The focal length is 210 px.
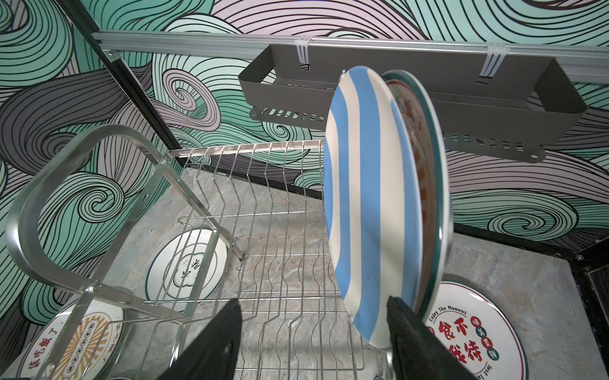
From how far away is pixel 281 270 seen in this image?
52.6cm

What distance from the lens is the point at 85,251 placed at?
0.59 metres

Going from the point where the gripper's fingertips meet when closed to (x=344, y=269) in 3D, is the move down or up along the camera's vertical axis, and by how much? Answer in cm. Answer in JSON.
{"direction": "down", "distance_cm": 2.0}

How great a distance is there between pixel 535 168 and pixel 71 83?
1.02 m

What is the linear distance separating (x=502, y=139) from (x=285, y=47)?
13.14 inches

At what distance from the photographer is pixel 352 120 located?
16.1 centimetres

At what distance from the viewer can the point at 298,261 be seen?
53.6 cm

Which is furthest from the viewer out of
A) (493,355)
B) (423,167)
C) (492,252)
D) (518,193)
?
(492,252)

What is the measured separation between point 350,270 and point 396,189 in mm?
95

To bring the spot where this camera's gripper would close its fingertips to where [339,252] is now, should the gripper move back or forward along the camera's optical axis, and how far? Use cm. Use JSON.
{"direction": "forward", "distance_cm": 11.4}

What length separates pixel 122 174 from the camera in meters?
0.64

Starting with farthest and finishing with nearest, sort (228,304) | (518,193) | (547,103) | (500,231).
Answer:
(500,231)
(518,193)
(547,103)
(228,304)

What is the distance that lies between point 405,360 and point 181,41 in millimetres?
582

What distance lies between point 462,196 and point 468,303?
0.22 meters

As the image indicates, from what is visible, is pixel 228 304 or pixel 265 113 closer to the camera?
pixel 228 304

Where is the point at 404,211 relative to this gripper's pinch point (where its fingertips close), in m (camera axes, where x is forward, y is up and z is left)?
(0.018, 0.039, -0.049)

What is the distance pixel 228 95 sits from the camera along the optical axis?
538 millimetres

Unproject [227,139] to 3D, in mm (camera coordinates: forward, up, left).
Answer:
(664, 139, 265)

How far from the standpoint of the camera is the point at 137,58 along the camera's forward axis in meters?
0.54

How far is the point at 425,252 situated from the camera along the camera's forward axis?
4.21 inches

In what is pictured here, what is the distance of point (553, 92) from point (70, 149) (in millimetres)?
518

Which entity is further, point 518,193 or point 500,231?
point 500,231

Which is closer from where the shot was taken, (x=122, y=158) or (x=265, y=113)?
(x=265, y=113)

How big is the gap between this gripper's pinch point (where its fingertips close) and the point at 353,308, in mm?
97

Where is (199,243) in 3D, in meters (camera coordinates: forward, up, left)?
(0.583, -0.144, 0.309)

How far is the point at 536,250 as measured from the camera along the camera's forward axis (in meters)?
0.52

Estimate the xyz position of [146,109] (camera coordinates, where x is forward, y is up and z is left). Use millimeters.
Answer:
(649, 221, 507)
